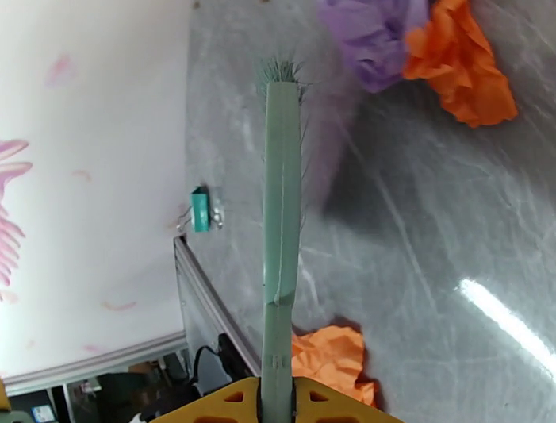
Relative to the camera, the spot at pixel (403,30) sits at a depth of 11.9 centimetres.
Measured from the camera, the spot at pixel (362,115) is 16.9 centimetres away.
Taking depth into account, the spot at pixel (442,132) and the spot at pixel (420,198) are 3.4 centimetres apart.
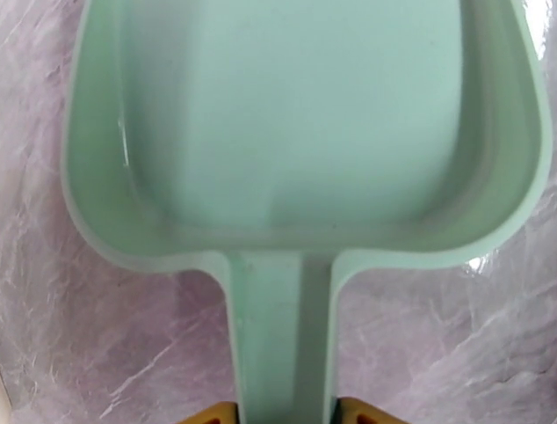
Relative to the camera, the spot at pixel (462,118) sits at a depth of 10.2 centimetres.
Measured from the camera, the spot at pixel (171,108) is 12.0 centimetres away.
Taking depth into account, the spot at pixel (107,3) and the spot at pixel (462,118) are 13.5 centimetres apart.
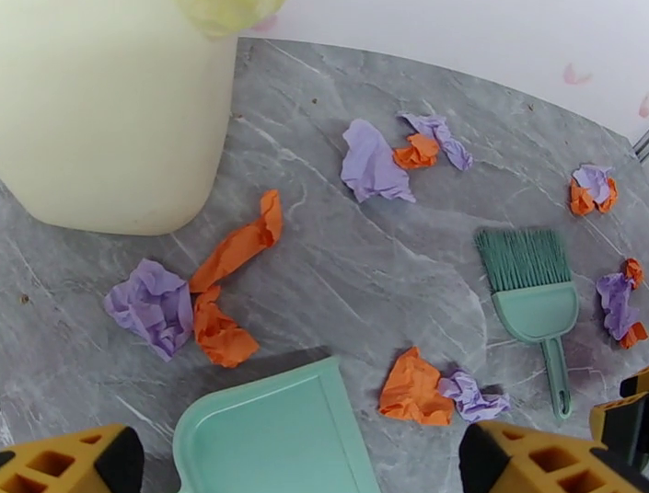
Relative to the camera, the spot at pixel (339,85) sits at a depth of 40.5 centimetres.
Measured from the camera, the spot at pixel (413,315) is 30.0 centimetres away.
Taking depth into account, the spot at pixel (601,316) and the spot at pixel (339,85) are 40.0 centimetres apart.
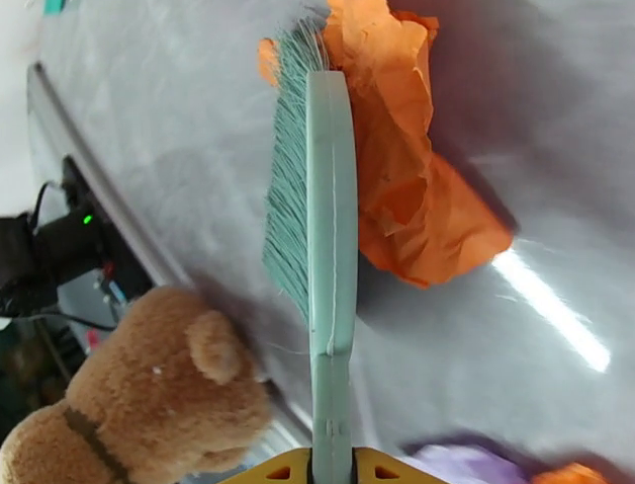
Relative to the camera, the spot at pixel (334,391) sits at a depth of 8.5 centimetres.
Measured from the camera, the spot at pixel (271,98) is 17.6 centimetres away.
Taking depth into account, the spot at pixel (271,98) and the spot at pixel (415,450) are 18.5 centimetres apart.
